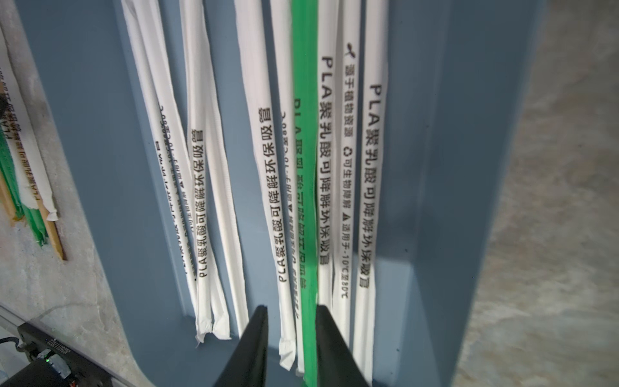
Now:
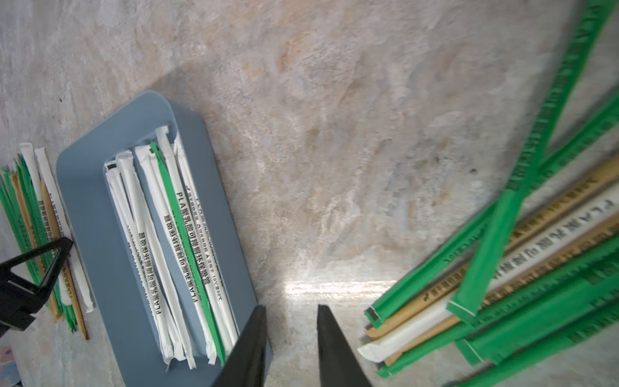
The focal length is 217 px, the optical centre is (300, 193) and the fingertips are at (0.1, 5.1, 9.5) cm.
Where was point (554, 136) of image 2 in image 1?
out of view
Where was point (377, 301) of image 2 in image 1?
out of view
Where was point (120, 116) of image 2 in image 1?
out of view
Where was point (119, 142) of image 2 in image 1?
out of view
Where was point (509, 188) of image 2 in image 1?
out of view
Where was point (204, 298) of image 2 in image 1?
[311, 286]
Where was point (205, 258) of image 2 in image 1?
[339, 219]
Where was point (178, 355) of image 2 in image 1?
[220, 332]
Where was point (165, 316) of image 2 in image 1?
[210, 281]
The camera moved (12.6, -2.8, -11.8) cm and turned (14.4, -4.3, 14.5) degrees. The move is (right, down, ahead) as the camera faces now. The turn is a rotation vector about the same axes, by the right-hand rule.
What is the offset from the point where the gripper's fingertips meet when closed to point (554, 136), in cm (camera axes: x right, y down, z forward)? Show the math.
Same point in image 1: out of view, so can't triangulate
Depth by eye ≈ 12.3 cm
Right of the camera ≈ 14.5 cm
Down from the camera ≈ -3.0 cm
Offset = (right, down, depth) − fingertips = (14.5, -3.0, 12.3) − (0.1, 5.1, 9.5) = (14.4, -8.1, 2.8) cm
Between the fingers? no
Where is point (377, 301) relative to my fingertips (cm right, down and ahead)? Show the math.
Same point in image 1: out of view, so can't triangulate
Depth by eye ≈ 17.0 cm
Right of the camera ≈ 6.0 cm
Down from the camera ≈ 7.9 cm
Offset = (right, down, depth) − fingertips = (6.0, 7.9, 17.0) − (0.1, 5.1, 9.5) = (5.9, 2.8, 7.5) cm
Between the fingers? no
